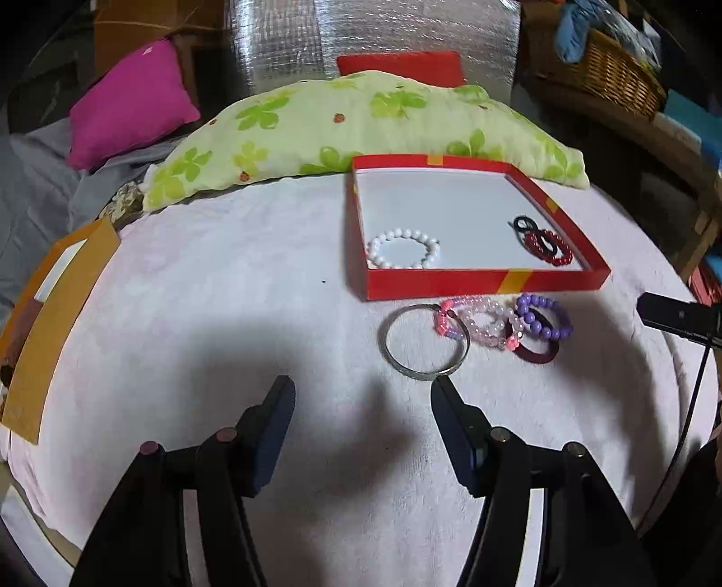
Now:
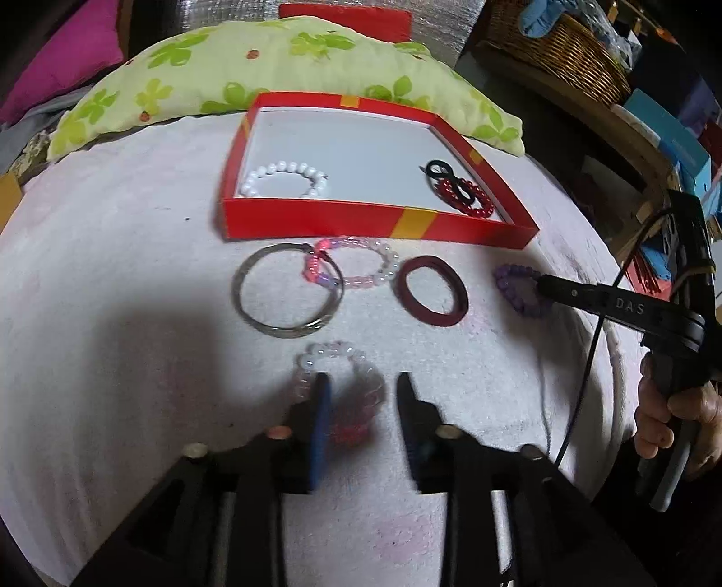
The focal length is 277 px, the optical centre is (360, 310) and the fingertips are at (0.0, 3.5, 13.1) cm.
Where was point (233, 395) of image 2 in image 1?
[391, 425]
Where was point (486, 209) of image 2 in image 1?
[567, 256]
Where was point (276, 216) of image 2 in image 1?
[408, 283]
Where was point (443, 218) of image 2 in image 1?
[537, 274]
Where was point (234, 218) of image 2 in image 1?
[374, 284]
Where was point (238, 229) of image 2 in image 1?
[377, 293]
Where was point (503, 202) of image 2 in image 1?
[580, 247]
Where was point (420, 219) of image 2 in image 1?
[519, 277]
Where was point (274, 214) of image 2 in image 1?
[406, 281]
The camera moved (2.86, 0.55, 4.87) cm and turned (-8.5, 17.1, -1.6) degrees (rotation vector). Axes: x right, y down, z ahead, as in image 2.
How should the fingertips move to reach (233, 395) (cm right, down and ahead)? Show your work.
In image 1: (391, 425)
Lens distortion: too large to triangulate
Depth ≈ 12.0 cm
Right of the camera ≈ -6.2 cm
Down from the camera ≈ 4.1 cm
From the fingertips = (right, down, depth) − fingertips = (-6.2, 4.1, 12.0) − (0.0, 3.5, 13.1) = (-6.2, 0.6, -1.1) cm
Between the fingers? no
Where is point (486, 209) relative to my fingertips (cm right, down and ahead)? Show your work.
In image 1: (567, 256)
Lens distortion: too large to triangulate
Depth ≈ 24.3 cm
Right of the camera ≈ 12.6 cm
Down from the camera ≈ -10.1 cm
From the fingertips = (right, down, depth) − fingertips = (12.6, -10.1, 24.3) − (0.0, 3.5, 13.1) = (12.6, -13.6, 11.2) cm
Between the fingers? no
